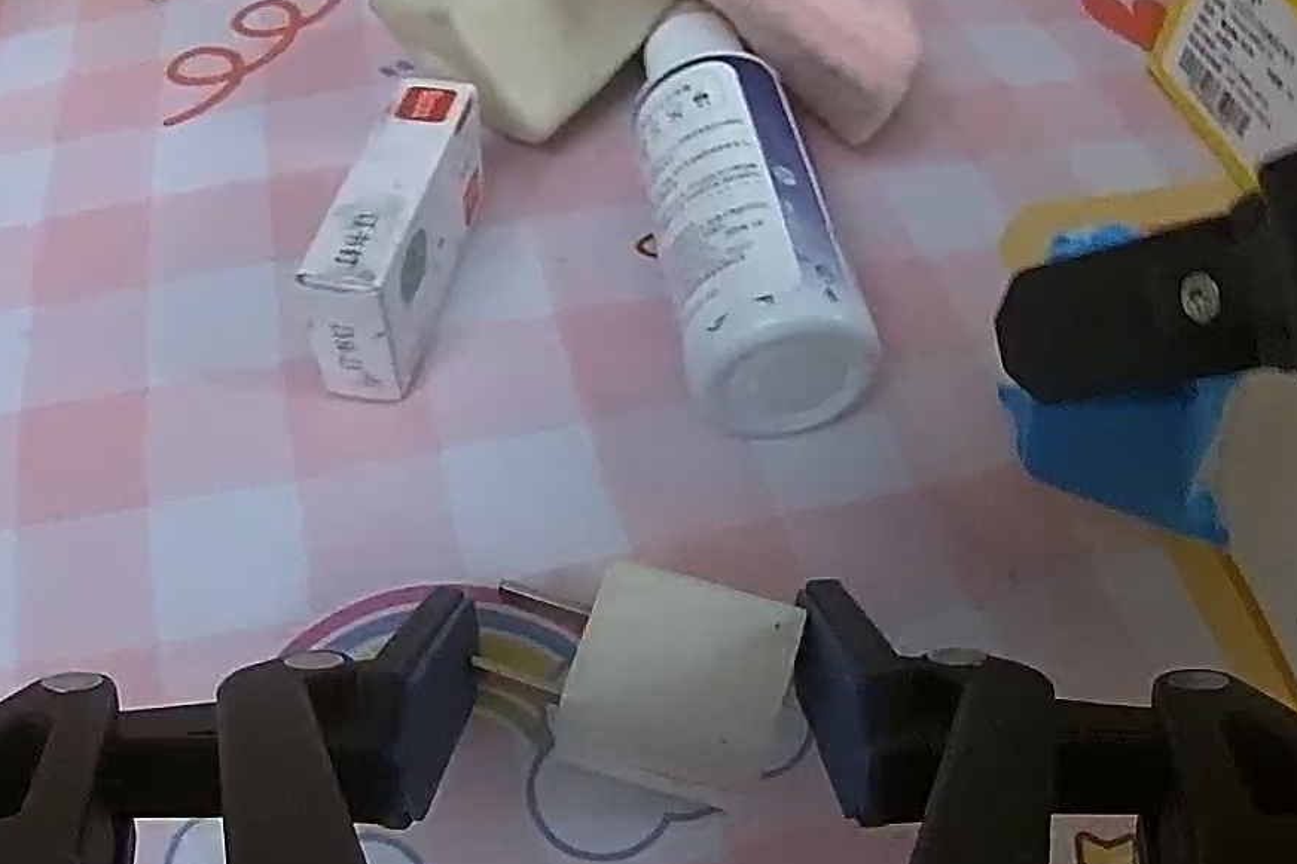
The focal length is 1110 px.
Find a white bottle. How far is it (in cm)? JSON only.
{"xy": [753, 225], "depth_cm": 18.9}
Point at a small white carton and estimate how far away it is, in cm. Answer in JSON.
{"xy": [391, 240], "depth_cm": 18.3}
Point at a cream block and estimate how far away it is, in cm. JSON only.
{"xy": [530, 9], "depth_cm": 22.0}
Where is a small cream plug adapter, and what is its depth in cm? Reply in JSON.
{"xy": [678, 693], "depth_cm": 13.3}
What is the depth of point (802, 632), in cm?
13.4
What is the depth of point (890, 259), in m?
0.234
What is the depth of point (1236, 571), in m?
0.189
